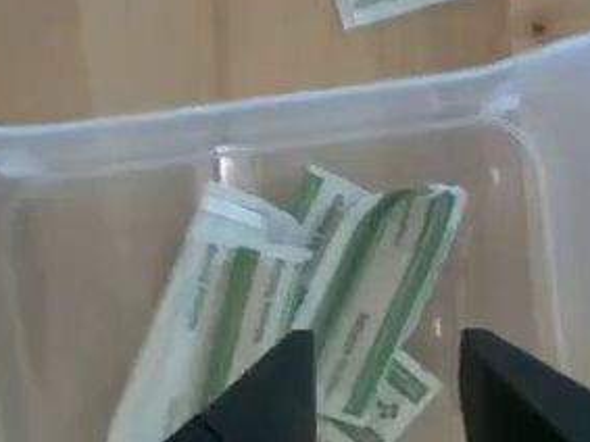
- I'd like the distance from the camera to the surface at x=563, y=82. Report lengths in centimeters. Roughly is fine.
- 21 centimeters
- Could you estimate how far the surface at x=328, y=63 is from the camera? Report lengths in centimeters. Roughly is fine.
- 21 centimeters
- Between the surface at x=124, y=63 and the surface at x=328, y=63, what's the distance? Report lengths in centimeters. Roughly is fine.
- 6 centimeters
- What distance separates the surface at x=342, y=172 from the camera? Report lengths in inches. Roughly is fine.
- 8 inches
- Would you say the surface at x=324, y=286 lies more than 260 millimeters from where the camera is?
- no
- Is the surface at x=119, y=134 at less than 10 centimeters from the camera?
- no
